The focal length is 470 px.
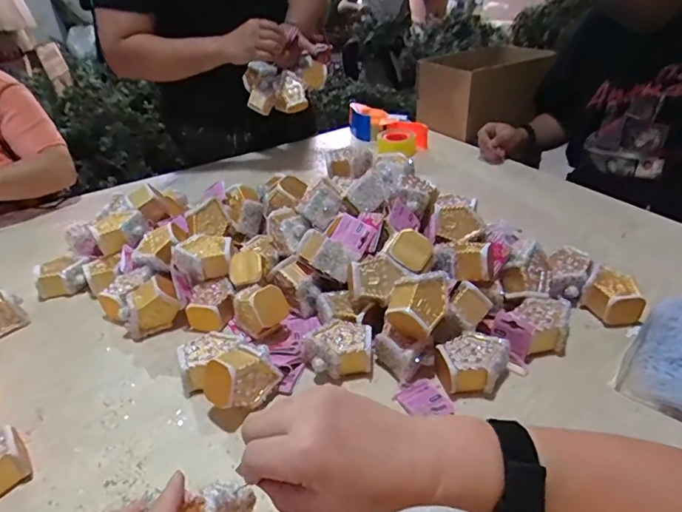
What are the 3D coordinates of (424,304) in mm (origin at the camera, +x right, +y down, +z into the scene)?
(98, 57, 547)

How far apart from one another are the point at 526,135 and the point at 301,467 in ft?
3.472

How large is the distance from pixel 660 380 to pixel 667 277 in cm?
30.3

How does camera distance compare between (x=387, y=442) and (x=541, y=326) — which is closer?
(x=387, y=442)

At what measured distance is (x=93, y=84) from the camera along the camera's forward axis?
2.344m

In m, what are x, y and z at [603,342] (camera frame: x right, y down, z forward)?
(0.349, 0.116, 0.623)

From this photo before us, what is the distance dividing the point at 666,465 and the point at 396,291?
320 mm

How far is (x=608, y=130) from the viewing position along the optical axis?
1010 mm

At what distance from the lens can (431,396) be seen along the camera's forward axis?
54.2cm

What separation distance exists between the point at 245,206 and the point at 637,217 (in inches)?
28.36

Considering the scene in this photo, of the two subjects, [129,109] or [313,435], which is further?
[129,109]

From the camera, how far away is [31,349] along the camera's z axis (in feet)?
2.143

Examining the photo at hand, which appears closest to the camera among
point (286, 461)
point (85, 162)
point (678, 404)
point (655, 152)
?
point (286, 461)

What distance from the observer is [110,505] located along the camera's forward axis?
0.464 m

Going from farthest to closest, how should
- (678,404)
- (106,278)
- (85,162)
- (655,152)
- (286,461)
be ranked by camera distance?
(85,162), (655,152), (106,278), (678,404), (286,461)

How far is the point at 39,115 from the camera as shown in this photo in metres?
1.030

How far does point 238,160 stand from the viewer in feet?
3.964

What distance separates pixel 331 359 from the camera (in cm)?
55.8

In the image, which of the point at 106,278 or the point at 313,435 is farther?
the point at 106,278

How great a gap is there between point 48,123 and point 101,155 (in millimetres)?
1315

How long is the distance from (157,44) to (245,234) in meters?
0.514

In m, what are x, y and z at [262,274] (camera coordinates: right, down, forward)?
(-0.115, 0.028, 0.686)

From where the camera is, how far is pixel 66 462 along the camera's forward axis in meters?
0.507
